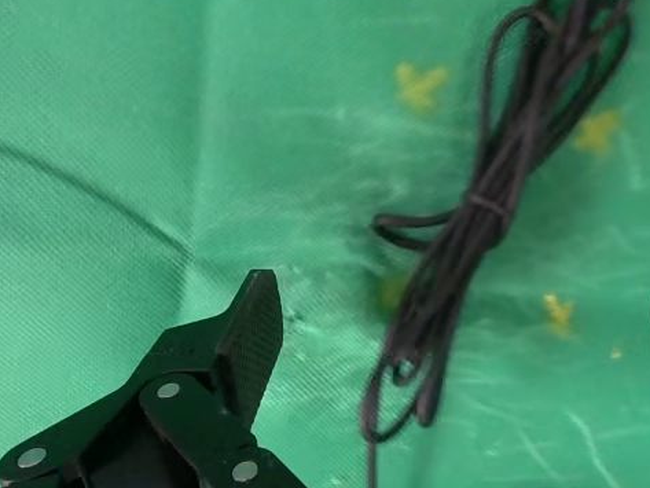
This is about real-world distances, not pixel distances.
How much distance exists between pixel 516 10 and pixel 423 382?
108 millimetres

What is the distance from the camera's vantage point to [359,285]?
17.1cm

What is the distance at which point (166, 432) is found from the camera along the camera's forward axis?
9.4 cm

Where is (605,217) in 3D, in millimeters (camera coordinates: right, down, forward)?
(84, -8, 169)

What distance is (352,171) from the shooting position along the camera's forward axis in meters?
0.162

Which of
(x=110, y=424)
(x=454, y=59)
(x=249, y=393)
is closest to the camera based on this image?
(x=110, y=424)

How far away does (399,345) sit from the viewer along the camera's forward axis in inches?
6.67

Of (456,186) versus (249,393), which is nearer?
(249,393)

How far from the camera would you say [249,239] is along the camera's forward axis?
167 mm

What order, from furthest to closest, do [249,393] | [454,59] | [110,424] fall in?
[454,59] > [249,393] > [110,424]

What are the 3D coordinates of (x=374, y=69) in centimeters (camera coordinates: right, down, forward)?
(1.3, -4.5, 15.5)

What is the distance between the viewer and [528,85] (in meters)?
0.153

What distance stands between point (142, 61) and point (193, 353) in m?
0.077

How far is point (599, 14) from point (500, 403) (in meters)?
0.119

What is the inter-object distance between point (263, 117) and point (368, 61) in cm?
3.1

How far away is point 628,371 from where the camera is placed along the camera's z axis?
18.3 centimetres

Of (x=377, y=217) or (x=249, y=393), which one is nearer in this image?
(x=249, y=393)

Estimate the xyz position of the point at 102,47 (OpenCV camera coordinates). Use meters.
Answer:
(-0.052, -0.047, 0.153)

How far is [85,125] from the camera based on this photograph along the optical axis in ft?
0.519

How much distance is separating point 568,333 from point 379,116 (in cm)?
9.0

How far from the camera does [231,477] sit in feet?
0.270

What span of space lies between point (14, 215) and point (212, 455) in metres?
0.104

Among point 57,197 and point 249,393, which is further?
point 57,197
